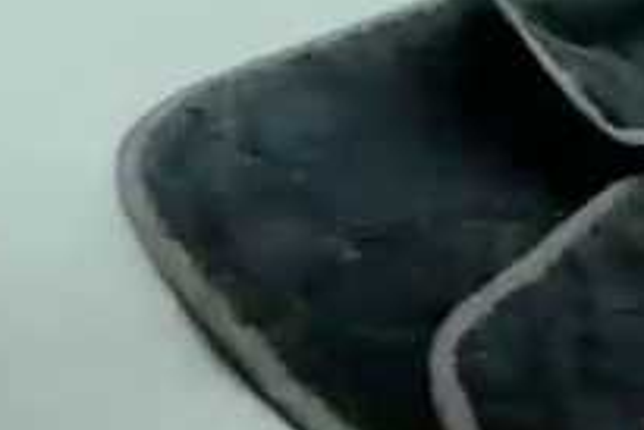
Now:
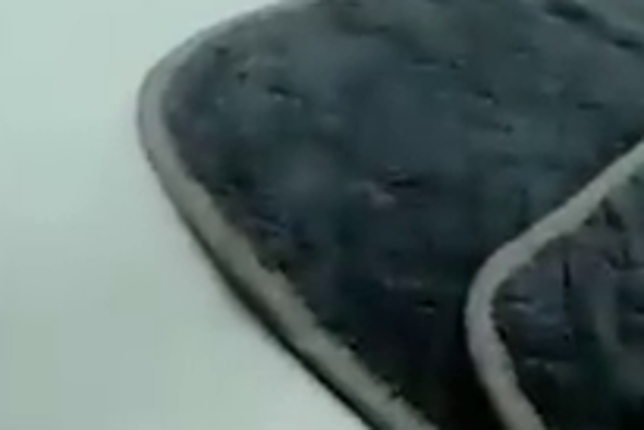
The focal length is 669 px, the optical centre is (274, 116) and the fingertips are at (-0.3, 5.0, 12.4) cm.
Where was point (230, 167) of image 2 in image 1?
[206, 226]
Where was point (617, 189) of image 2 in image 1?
[579, 239]
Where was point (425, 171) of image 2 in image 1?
[391, 226]
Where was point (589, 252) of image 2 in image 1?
[550, 301]
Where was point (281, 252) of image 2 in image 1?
[254, 307]
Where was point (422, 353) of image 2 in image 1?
[388, 400]
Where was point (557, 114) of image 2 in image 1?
[521, 167]
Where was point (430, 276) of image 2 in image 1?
[396, 327]
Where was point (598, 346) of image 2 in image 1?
[557, 392]
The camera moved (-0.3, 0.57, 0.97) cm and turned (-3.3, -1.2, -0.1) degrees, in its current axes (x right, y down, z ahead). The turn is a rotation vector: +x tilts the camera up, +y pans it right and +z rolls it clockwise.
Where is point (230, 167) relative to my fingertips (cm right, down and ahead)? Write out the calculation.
Match in image 1: (206, 226)
Lens distortion: small
Corrected for the turn = (206, 226) rotated by (3.3, 1.2, 0.1) degrees = (220, 186)
Shift in y = 186 - 167 = 19 px
Pixels from centre = 186 - 116 = 70 px
Depth = (focal length * move down - pixels from centre * move ahead) / shift = (669 * 0.57 - 70 * 0.97) / 19 = (381.33 - 67.9) / 19 = 313.43 / 19 = 16.5 cm
Right of the camera = (x - centre x) * depth / focal length = (230 - 274) * 16.5 / 669 = -1.1 cm
Down from the camera = (y - centre y) * depth / focal length = (167 - 116) * 16.5 / 669 = 1.3 cm
From the fingertips = (right, down, depth) - fingertips = (-1.1, 1.3, 16.5) - (-0.3, 5.0, 12.4) = (-0.8, -3.7, 4.1) cm
Between the fingers? no
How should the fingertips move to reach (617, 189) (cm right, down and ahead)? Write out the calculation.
Match in image 1: (579, 239)
Lens distortion: too large to triangulate
Estimated depth ≈ 17.1 cm
Right of the camera ≈ 9.7 cm
Down from the camera ≈ 2.1 cm
From the fingertips = (right, down, depth) - fingertips = (9.7, 2.1, 17.1) - (-0.3, 5.0, 12.4) = (10.0, -2.9, 4.7) cm
Between the fingers? no
